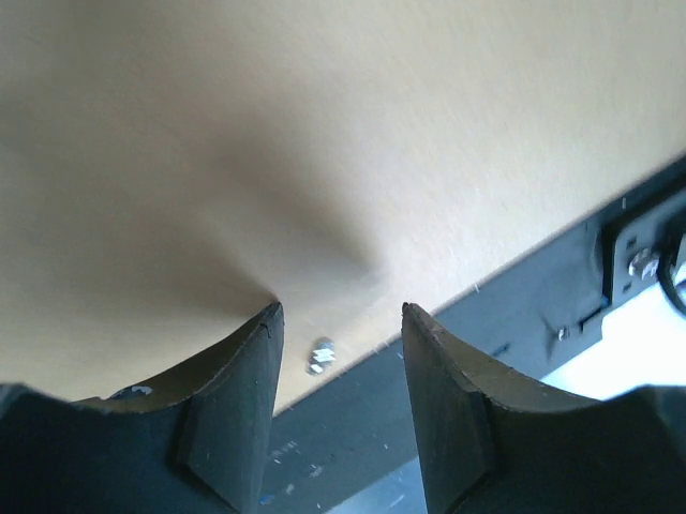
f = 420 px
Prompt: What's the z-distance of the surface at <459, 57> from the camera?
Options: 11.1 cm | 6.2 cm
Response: 11.1 cm

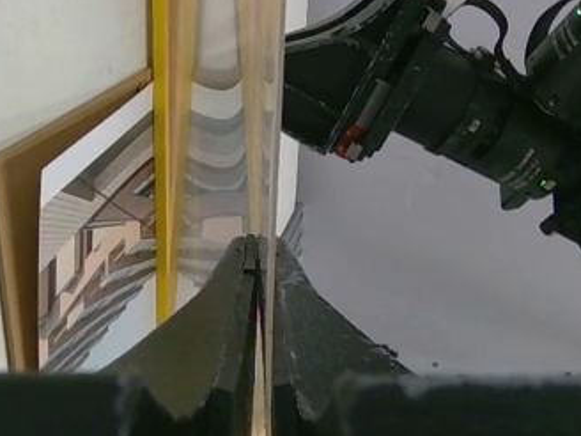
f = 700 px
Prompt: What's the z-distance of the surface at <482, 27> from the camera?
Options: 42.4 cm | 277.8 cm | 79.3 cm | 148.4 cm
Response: 79.3 cm

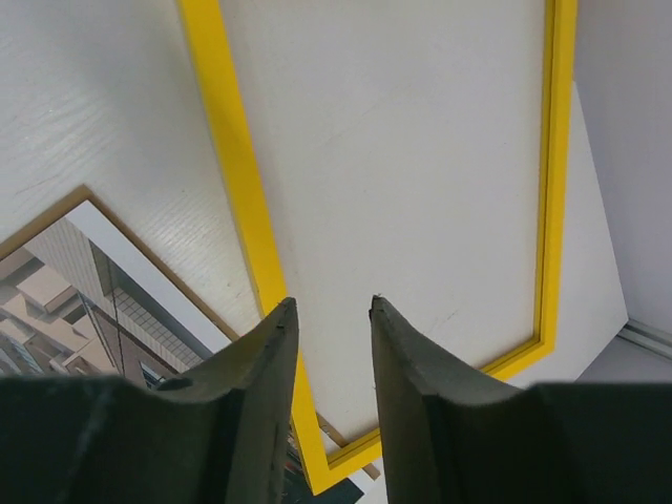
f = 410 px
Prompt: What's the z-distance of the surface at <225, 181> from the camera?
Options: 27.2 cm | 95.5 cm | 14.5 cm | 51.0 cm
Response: 27.2 cm

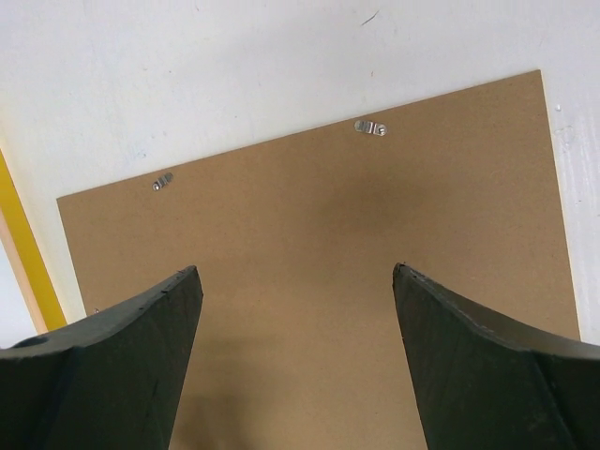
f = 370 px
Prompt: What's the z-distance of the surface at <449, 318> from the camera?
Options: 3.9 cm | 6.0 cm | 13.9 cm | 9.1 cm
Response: 9.1 cm

